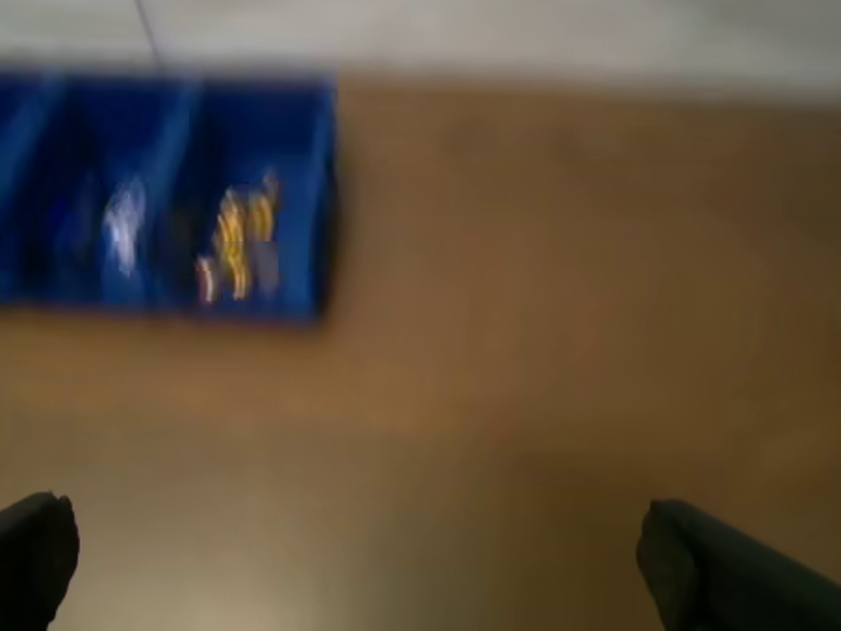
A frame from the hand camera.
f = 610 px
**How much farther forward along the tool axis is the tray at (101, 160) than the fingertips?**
389 millimetres.

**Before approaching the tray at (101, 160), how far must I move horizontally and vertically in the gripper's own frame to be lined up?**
Left: 210 millimetres, down: 43 millimetres.

